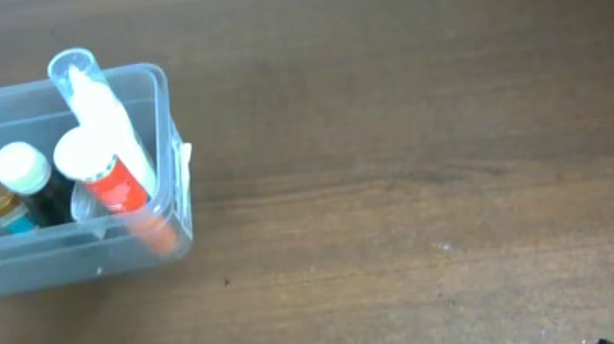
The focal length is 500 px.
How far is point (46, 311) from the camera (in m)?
0.39
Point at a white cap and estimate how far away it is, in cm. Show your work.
Pixel: (19, 168)
Edge pixels: (1, 149), (40, 187)
Size in pixels = sqrt((40 - 1)^2 + (187 - 149)^2) = 54 px
Physical size: about 3.4 cm
Distance = focal length * physical size / size in pixels = 500 * 3.4 / 54 = 31.5 cm
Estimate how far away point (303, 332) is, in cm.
36.9
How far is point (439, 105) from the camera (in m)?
0.46
